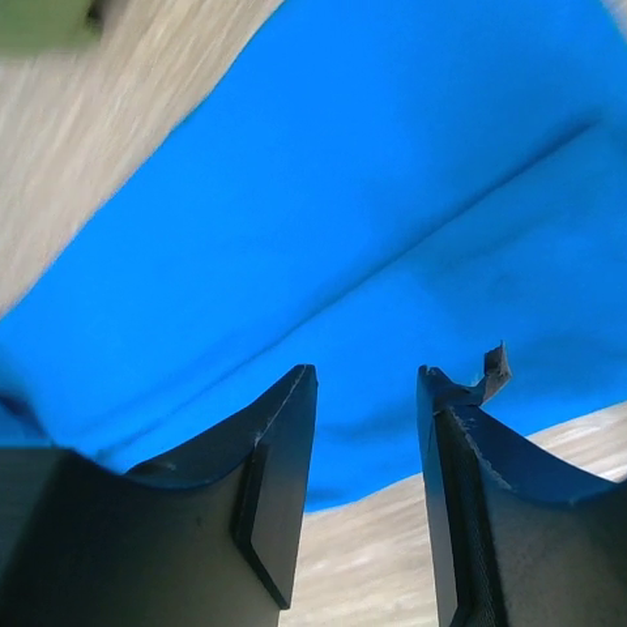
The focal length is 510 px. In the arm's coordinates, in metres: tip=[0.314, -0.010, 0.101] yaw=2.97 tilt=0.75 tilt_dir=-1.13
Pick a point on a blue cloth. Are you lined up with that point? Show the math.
Blue cloth: at (414, 183)
Where the gripper would land, going straight down: (460, 307)
Error right in the image ≈ -0.023 m
Error up in the image ≈ 0.052 m
Image right, in the arm's axes = (cos(yaw), sin(yaw)) = (cos(2.97), sin(2.97)) = (-0.985, 0.171)
Image up, in the arm's axes = (-sin(yaw), cos(yaw)) = (-0.171, -0.985)
Move = error right × image right + error up × image up = -0.023 × (-0.985, 0.171) + 0.052 × (-0.171, -0.985) = (0.014, -0.055) m
Target = tip + move = (0.314, -0.010) + (0.014, -0.055) = (0.328, -0.065) m
Length of the move = √(0.014² + (-0.055)²) = 0.057 m
Lined up (within 0.02 m)? 0.057 ≥ 0.02, so no
